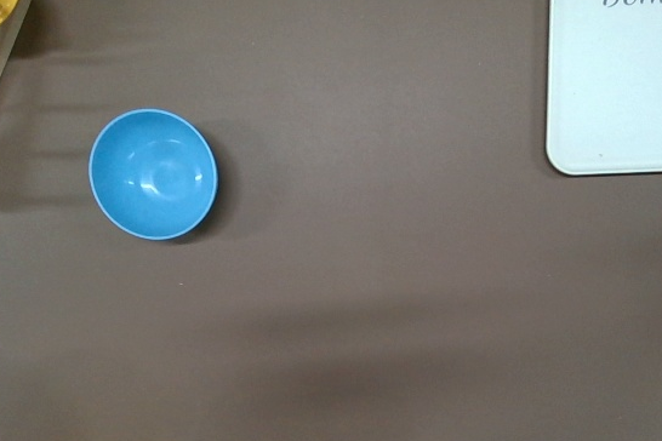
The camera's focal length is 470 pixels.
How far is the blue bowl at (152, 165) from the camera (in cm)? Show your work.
Physical size ≈ 13.5 cm
Edge pixels: (109, 218), (197, 129)
Size in pixels = √((197 − 109)² + (218 − 129)²) = 125 px
Distance from the camera = focal length × physical size ÷ size in pixels = 470 × 13.5 ÷ 125 = 50.8 cm
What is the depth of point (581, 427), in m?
0.591
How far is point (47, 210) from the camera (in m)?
0.551
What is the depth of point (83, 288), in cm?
56.6
